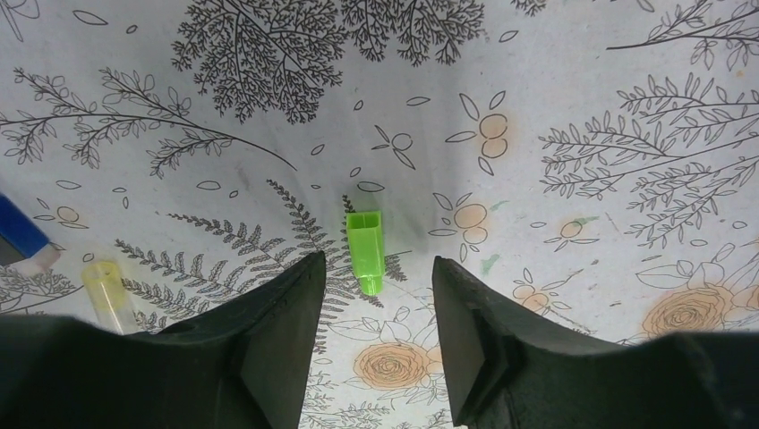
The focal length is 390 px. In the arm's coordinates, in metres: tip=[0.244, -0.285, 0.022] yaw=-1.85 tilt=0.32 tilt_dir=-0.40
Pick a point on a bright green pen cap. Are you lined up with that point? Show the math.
Bright green pen cap: at (364, 221)
Spot straight below the gripper: (375, 265)
Offset right in the image ≈ -0.004 m
Offset up in the image ≈ 0.017 m
Image right, in the arm's axes = (cos(yaw), sin(yaw)) = (cos(-1.85), sin(-1.85)) = (-0.276, -0.961)
Image up, in the arm's axes = (-sin(yaw), cos(yaw)) = (0.961, -0.276)
Move = offset right * image right + offset up * image up = -0.004 * (-0.276, -0.961) + 0.017 * (0.961, -0.276) = (0.017, -0.001) m
New position = tip + move = (0.244, -0.285) + (0.017, -0.001) = (0.261, -0.286) m
Length of the move = sqrt(0.017^2 + (-0.001)^2) = 0.017 m
Lined up (within 0.02 m)? 0.017 < 0.02, so yes
